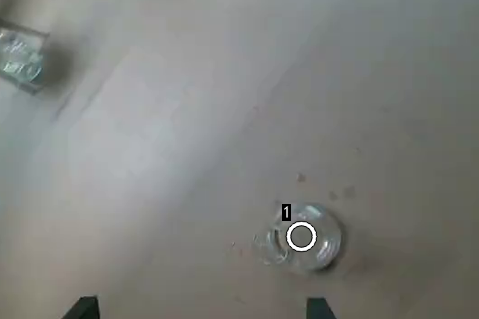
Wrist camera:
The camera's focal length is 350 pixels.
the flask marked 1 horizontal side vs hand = Right.
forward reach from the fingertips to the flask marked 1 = 11.3 inches.
